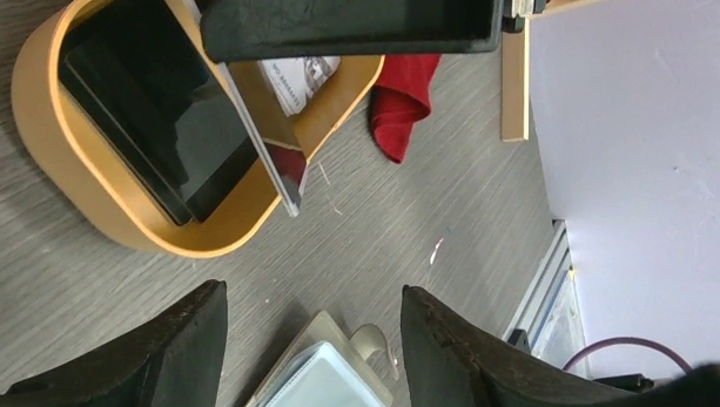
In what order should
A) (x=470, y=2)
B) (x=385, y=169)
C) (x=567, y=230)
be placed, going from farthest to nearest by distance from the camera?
(x=567, y=230) → (x=385, y=169) → (x=470, y=2)

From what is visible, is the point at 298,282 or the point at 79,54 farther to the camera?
the point at 298,282

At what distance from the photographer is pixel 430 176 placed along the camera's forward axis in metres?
0.412

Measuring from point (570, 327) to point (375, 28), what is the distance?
66.3 cm

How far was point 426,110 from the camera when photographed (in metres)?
0.356

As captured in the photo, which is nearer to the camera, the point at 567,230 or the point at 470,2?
the point at 470,2

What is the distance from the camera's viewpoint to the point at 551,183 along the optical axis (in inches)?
26.68

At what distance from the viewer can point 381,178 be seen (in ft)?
1.162

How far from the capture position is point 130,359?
0.269 ft

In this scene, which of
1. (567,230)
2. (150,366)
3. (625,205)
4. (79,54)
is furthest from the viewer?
(567,230)

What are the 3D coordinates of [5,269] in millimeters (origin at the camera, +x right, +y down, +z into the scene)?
(-124, 23, 166)

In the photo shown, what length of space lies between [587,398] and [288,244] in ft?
0.779

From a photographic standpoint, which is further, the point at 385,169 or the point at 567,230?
the point at 567,230

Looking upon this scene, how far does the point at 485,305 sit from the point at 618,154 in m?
0.269

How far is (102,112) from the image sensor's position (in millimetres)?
187

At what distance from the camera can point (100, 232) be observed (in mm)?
194

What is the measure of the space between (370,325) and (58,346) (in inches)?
7.20

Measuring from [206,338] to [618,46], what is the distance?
1.898 feet

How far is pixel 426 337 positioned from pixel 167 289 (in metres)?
0.150

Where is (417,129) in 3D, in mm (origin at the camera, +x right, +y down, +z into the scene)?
(43, -56, 397)

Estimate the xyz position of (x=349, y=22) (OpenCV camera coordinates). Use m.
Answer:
(-0.003, -0.049, 0.141)

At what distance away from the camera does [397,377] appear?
0.366 meters

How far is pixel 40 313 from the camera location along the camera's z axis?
0.572 ft
